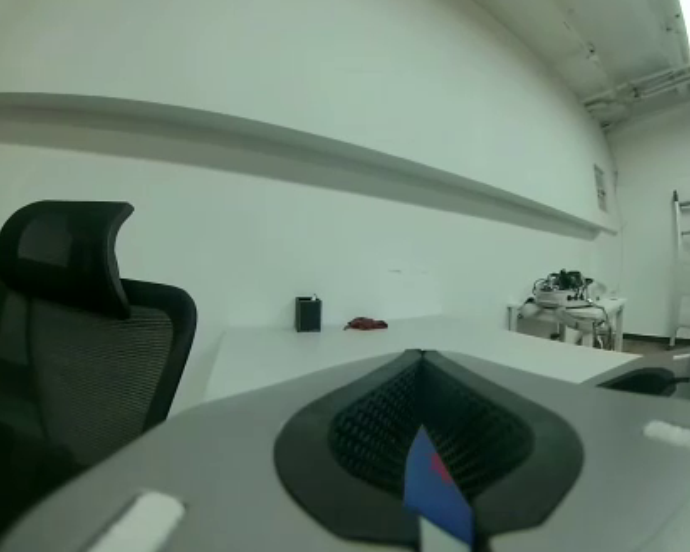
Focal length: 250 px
**Question:** How much distance separates the camera from pixel x=658, y=180? Tell me briefly.
**Answer:** Pixel x=658, y=180 sits about 2.98 m away.

**Question:** distance from camera to pixel x=457, y=143? Tell me briefly.
**Answer:** That's 2.38 m.

**Question:** Pixel x=517, y=64: how much farther than pixel x=338, y=270? Tell me briefly.
**Answer:** It's 0.36 m farther away.

